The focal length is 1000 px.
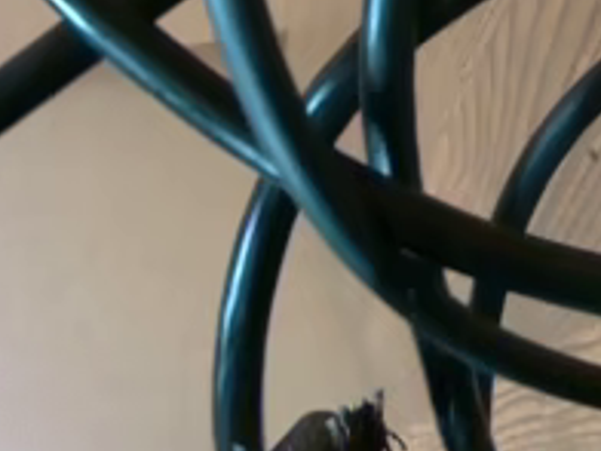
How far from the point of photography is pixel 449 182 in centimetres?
50.8

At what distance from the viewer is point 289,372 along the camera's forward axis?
95.3 cm

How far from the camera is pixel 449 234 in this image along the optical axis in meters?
0.083

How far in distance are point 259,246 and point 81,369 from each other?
0.885m

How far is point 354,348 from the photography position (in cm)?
96.2

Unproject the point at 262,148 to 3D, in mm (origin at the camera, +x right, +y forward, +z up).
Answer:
(-3, 84, 6)

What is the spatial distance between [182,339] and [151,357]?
30 mm

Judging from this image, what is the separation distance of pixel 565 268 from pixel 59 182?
3.101ft

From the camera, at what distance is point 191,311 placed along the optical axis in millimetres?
974

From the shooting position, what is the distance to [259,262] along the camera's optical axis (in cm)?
9.8

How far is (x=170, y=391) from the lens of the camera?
3.132 feet

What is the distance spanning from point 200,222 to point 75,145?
137mm

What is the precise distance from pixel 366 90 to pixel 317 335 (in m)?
0.884

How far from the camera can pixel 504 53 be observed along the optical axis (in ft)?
1.256

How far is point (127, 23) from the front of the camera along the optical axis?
0.273ft

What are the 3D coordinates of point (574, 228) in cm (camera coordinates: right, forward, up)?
(9.9, 35.5, -0.2)

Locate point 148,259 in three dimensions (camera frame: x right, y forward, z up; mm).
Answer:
(-132, 985, -28)
